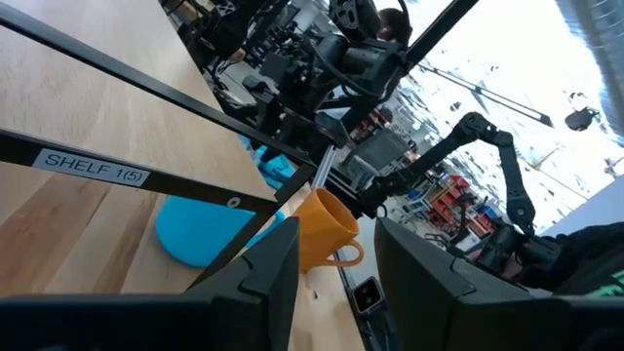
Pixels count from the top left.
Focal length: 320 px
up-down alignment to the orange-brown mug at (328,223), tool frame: down by 14.5 cm
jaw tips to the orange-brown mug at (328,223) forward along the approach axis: 27.9 cm
